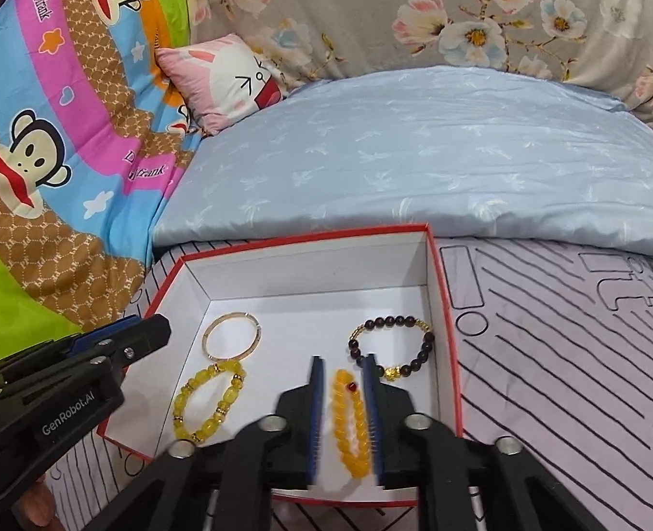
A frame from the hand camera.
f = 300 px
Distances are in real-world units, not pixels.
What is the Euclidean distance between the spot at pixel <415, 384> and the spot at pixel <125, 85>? 0.82 m
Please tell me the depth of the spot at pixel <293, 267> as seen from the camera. 0.26 m
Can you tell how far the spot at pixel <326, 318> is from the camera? 0.25 m
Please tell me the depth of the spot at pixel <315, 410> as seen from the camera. 0.08 m
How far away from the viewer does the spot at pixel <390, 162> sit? 0.36 m
